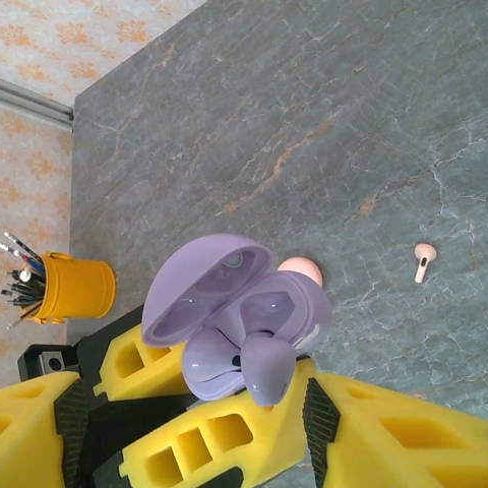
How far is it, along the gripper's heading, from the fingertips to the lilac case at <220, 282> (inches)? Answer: roughly 1.1 inches
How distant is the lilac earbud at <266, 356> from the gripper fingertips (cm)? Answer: roughly 1.9 centimeters
